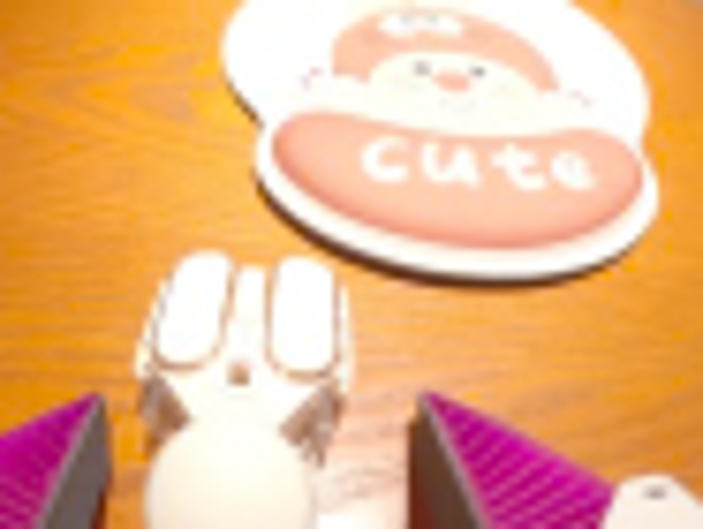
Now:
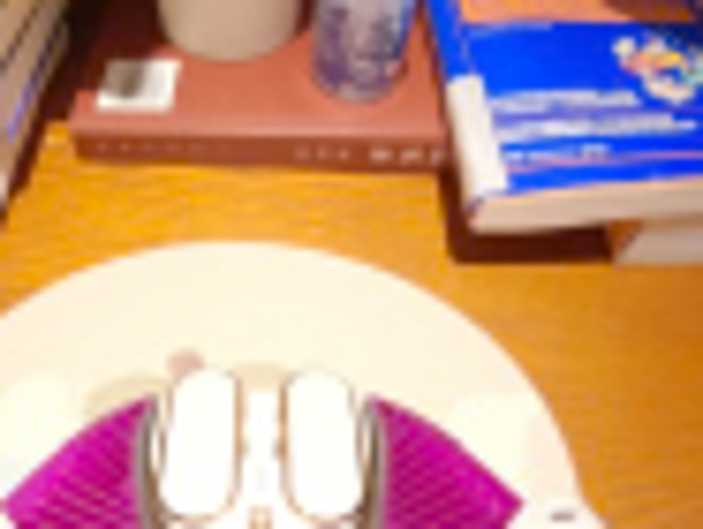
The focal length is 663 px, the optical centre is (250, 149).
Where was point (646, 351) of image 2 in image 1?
[660, 26]
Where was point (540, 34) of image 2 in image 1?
out of view
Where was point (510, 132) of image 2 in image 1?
out of view
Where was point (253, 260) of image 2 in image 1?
out of view
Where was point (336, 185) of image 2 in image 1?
out of view
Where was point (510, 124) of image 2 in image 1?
out of view
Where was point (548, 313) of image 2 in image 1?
[597, 2]
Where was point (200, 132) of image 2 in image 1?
out of view
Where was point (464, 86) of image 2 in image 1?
out of view
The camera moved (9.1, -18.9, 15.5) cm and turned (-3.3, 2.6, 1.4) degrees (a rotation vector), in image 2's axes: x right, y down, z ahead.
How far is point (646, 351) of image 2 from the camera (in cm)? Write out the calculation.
In image 1: (660, 26)
Lens distortion: too large to triangulate
Estimated depth: about 22.1 cm
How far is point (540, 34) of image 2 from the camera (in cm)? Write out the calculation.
In image 1: out of view, so can't triangulate
Estimated depth: about 27.1 cm
